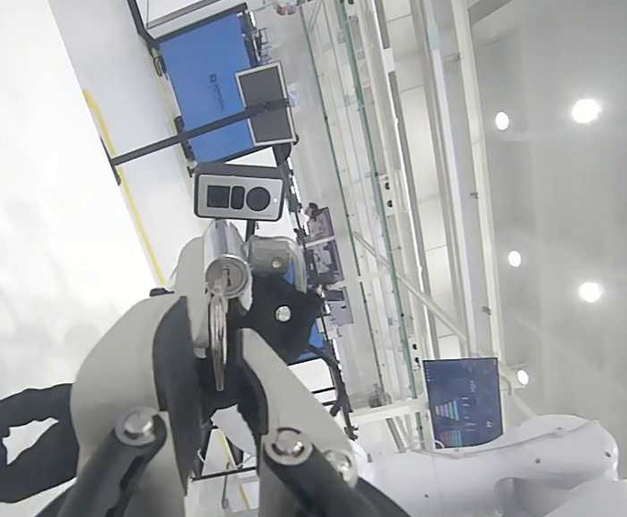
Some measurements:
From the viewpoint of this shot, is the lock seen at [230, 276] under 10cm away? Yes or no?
no
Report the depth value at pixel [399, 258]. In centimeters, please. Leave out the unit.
617.9
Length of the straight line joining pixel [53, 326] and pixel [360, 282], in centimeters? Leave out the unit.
589.9
